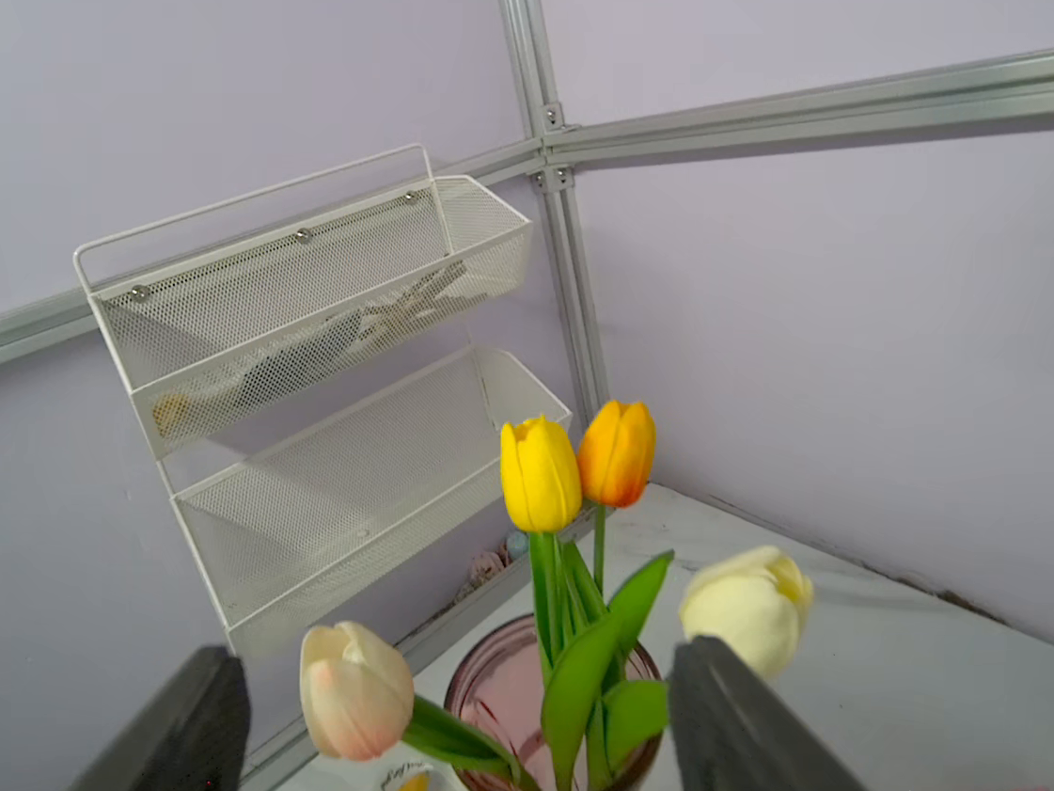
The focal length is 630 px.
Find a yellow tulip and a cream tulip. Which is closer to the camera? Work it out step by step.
Yellow tulip: pixel (541, 481), depth ~ 26.9 cm
Cream tulip: pixel (747, 598), depth ~ 20.1 cm
Comparison: 20.1 < 26.9
Closer to the camera: cream tulip
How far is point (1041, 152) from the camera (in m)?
0.383
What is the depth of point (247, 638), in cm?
44.2
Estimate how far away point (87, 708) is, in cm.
53.4
